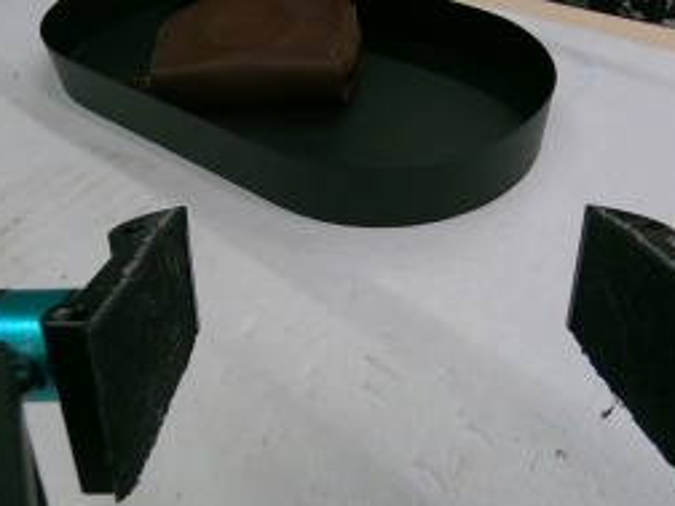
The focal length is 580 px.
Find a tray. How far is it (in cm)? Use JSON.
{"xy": [387, 183], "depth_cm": 21.8}
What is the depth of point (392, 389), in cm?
18.3
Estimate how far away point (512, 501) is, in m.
0.156
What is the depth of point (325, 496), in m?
0.160
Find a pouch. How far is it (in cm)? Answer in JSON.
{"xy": [255, 49], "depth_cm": 28.8}
